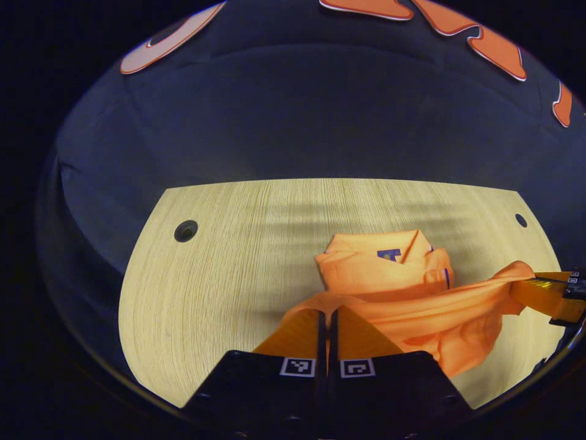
[request] Give the depth of the spot at pixel (166, 263) relative to the camera. No need to be exact. Answer in a sentence.
[reply] I'd estimate 34 centimetres.
[request] Check: the spot at pixel (192, 284) nearer than 60 centimetres to camera?
[reply] yes
[request] Which is the far one, the spot at pixel (270, 200) or the spot at pixel (259, 240)? Answer in a sentence.
[reply] The spot at pixel (270, 200) is further.
[request] Is the spot at pixel (385, 95) further back in the scene than the spot at pixel (168, 227)?
[reply] no
[request] Estimate the distance from the camera to the spot at pixel (355, 145). No need to be exact. Tell me briefly.
[reply] Somewhere near 35 centimetres.
